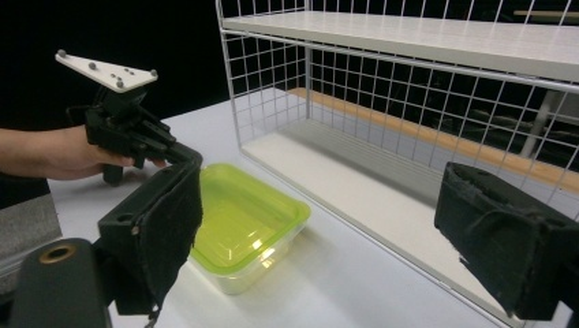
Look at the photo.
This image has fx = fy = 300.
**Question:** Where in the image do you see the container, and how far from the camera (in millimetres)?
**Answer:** 239,211, 354mm

